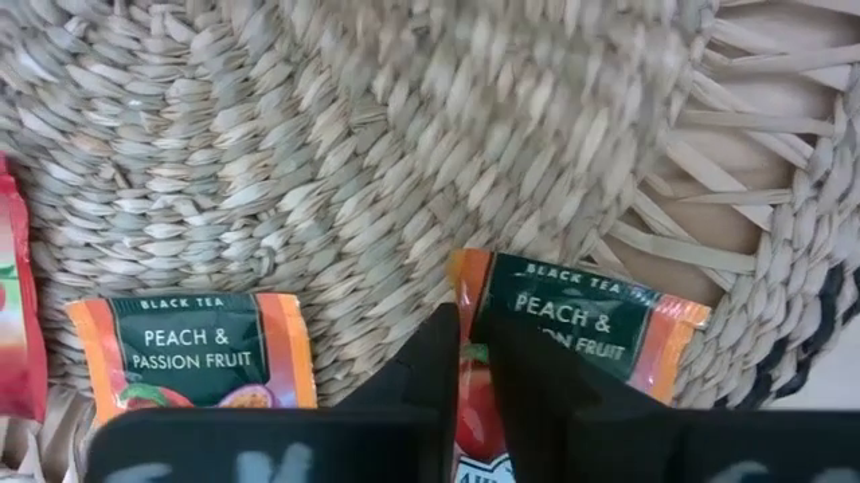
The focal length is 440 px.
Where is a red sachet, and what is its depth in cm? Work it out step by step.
Position in the image: (22, 344)
Edge pixels: (23, 201), (23, 416)
Size in the image = 416 - 201 = 215 px
Real size: about 6.1 cm
Distance from the camera = focal length * real size / size in the image = 440 * 6.1 / 215 = 12.5 cm
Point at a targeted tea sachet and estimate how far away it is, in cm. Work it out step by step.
Position in the image: (186, 350)
Edge pixels: (88, 362), (307, 345)
Size in the image = sqrt((307 - 88)^2 + (362 - 345)^2) = 220 px
Real size: about 6.1 cm
Distance from the camera = focal length * real size / size in the image = 440 * 6.1 / 220 = 12.2 cm
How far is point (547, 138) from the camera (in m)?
0.107
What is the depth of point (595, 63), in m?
0.102
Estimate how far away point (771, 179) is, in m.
0.104
